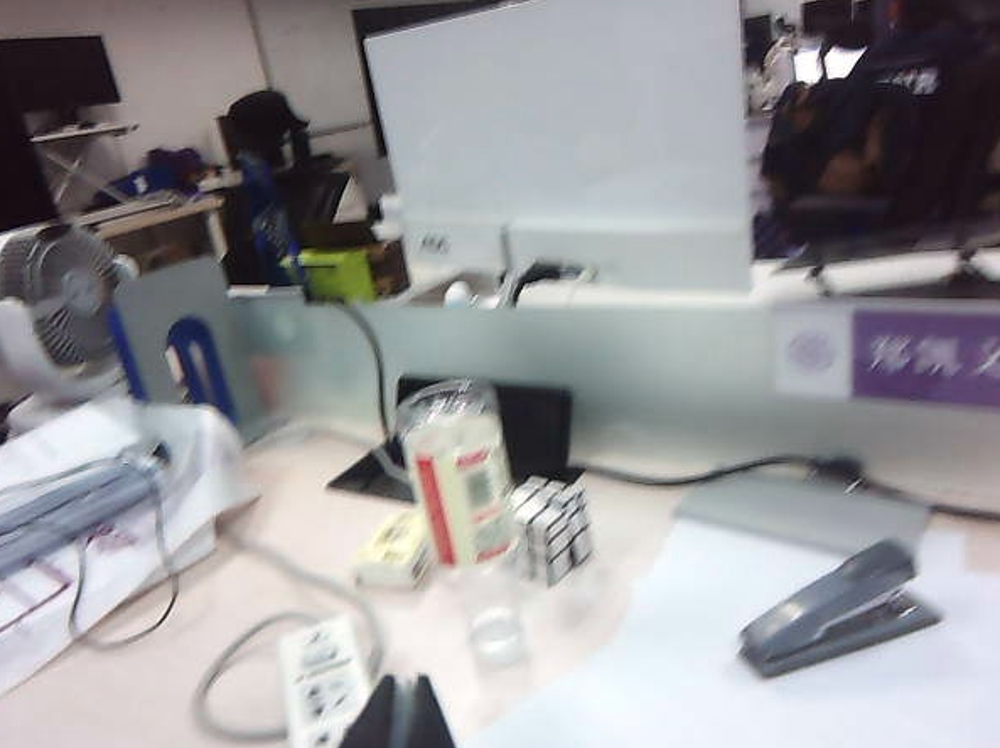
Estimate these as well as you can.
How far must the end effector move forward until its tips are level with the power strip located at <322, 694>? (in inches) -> 9.9 in.
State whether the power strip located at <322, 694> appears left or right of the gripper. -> Left.
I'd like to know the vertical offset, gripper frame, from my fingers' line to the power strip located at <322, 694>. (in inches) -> Down 13.4 in.
